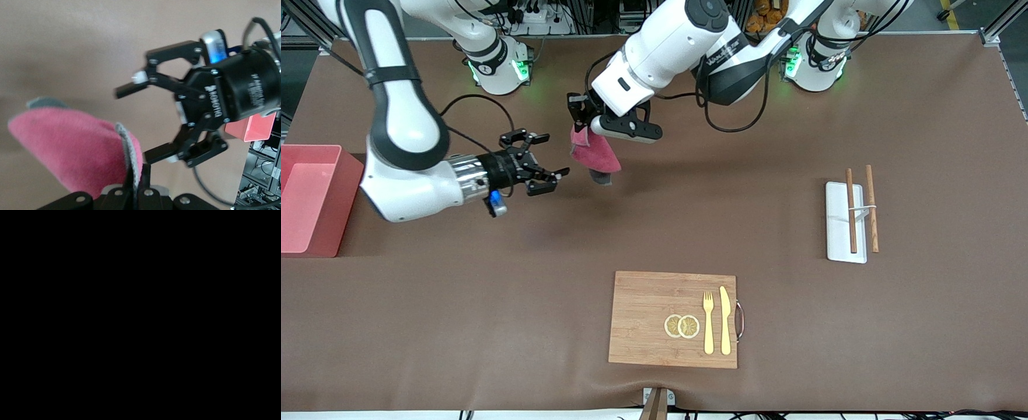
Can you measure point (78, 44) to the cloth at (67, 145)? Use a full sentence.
The real-world distance between point (78, 44) and the cloth at (67, 145) is approximately 35.7 centimetres.
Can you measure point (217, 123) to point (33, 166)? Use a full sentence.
The real-world distance between point (217, 123) and point (33, 166) is approximately 42.9 centimetres.
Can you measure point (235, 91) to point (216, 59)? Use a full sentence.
The real-world distance between point (235, 91) and point (216, 59) is approximately 5.4 centimetres.
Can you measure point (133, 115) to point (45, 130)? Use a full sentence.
The real-world distance between point (133, 115) and point (45, 130) is approximately 42.8 centimetres.
